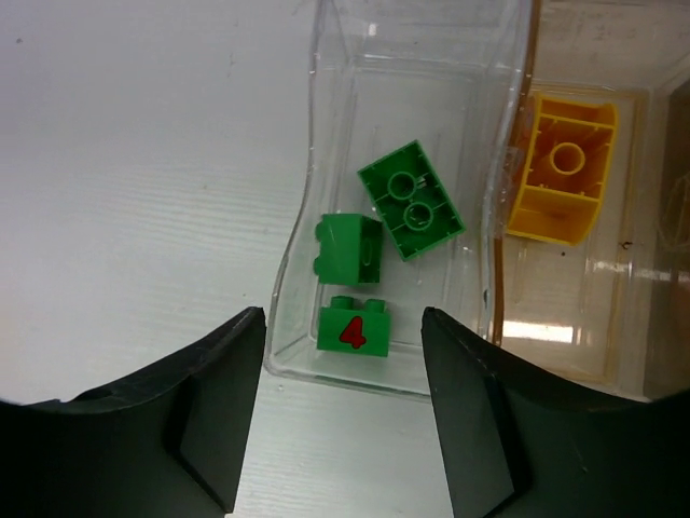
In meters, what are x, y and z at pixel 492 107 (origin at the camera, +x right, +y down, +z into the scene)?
(0.075, -0.075, 0.211)

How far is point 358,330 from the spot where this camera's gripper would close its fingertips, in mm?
35

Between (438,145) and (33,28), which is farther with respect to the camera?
(33,28)

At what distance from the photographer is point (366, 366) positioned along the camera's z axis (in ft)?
0.71

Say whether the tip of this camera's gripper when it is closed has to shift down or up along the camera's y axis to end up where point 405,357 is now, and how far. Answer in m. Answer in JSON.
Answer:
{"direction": "down", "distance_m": 0.029}

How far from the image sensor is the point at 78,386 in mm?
233

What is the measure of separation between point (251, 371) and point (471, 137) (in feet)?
0.52

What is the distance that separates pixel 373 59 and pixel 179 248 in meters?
0.14

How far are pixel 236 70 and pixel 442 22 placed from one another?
0.11 metres

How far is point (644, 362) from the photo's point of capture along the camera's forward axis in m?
0.20

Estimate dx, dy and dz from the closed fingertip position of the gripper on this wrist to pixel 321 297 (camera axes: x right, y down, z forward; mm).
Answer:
(-10, 0, 70)

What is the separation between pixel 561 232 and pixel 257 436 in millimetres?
177

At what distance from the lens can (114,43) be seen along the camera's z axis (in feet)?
0.79

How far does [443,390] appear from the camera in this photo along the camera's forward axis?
0.376ft

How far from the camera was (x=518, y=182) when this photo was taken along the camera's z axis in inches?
6.73

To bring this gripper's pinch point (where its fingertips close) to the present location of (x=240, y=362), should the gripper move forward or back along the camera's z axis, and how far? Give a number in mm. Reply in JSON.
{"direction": "back", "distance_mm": 31}

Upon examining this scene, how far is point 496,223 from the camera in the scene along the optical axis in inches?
6.71

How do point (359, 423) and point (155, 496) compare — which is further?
point (359, 423)

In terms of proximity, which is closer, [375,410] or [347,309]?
[347,309]

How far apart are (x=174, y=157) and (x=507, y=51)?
0.595 ft

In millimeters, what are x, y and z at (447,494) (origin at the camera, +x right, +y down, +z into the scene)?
(52, 117, 207)

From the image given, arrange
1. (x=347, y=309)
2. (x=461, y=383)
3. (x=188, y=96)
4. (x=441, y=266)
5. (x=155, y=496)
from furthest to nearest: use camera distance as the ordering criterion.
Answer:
(x=188, y=96) > (x=441, y=266) > (x=347, y=309) > (x=461, y=383) > (x=155, y=496)

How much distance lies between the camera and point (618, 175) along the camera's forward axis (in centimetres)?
20.5

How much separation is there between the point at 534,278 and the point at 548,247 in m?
0.02

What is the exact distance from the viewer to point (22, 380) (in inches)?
9.36

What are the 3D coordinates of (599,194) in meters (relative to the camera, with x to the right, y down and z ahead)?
(0.101, -0.024, 0.164)

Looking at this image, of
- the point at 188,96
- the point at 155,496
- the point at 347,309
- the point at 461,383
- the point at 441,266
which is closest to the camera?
the point at 155,496
